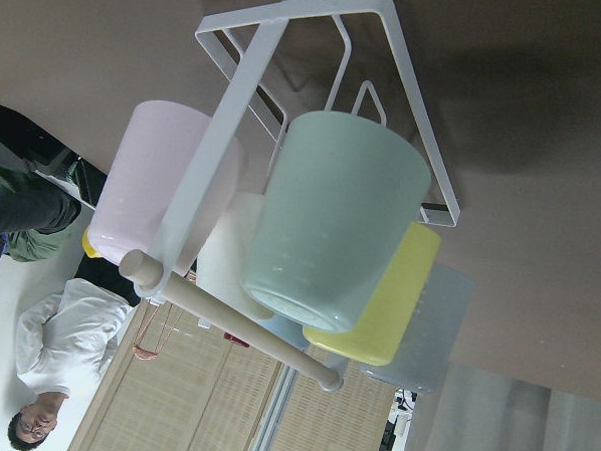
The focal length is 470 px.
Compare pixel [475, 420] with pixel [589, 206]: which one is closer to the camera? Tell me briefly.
Pixel [589, 206] is the nearer one.
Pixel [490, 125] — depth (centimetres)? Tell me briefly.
Roughly 29.8 centimetres from the viewpoint.
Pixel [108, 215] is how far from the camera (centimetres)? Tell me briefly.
I'd estimate 24.2 centimetres.
